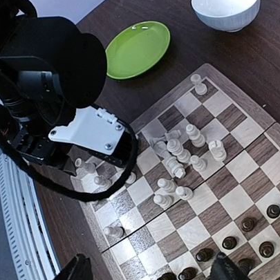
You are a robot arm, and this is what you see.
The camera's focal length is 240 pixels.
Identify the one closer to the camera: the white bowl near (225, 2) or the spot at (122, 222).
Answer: spot at (122, 222)
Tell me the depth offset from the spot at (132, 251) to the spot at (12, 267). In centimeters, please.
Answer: 12.0
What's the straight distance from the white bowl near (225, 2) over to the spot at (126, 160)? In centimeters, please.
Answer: 34.3
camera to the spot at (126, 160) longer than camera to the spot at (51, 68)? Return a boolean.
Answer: True
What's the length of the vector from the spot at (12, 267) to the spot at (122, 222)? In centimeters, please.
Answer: 31.2
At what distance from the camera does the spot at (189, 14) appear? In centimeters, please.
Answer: 43.1
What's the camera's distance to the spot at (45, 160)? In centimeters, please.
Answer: 23.6
